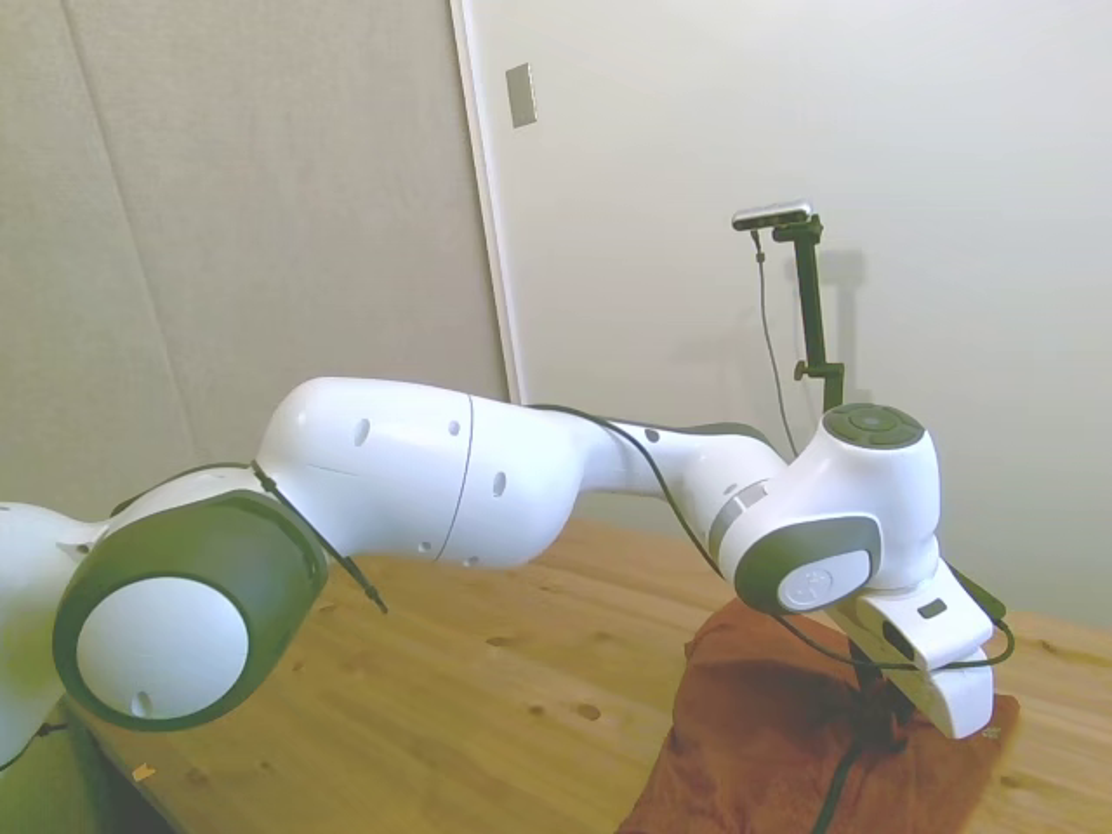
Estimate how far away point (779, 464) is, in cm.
54.5
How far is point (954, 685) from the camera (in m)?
0.51
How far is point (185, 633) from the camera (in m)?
0.31
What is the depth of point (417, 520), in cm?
39.4
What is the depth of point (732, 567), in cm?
49.9
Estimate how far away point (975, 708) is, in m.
0.52
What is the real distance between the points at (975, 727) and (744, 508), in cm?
24.5
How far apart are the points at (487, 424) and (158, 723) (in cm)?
21.8
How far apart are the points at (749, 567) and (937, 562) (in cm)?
16.0
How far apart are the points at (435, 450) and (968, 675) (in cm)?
42.5
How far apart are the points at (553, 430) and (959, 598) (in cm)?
34.3
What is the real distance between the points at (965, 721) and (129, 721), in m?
0.55
